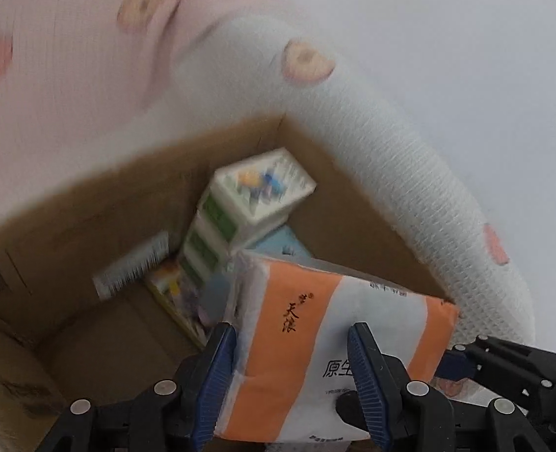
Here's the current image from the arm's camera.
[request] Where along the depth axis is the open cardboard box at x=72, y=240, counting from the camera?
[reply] 6.2 inches
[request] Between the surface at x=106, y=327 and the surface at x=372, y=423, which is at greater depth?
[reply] the surface at x=106, y=327
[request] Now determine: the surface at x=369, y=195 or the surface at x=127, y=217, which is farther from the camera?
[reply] the surface at x=369, y=195
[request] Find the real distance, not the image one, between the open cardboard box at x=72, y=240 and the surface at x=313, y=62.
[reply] 10.4 inches
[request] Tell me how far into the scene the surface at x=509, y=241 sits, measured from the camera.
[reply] 12.6 inches
